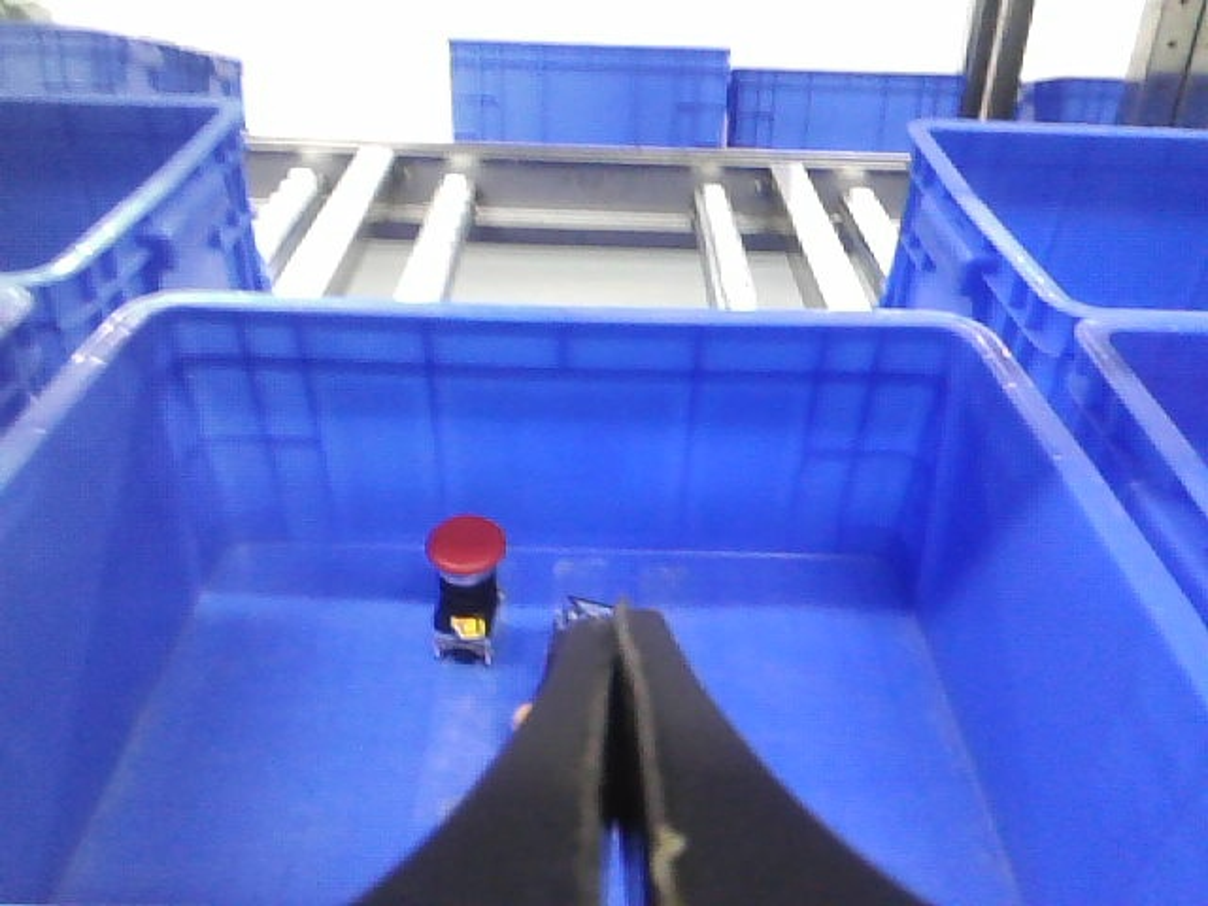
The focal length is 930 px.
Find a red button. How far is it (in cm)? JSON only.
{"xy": [467, 546], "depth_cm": 45.3}
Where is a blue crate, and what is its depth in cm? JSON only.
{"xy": [518, 93], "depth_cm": 143.8}
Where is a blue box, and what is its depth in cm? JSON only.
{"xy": [782, 108], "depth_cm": 176.6}
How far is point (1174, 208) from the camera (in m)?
0.78
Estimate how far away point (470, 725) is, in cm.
46.2
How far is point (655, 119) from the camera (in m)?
1.46
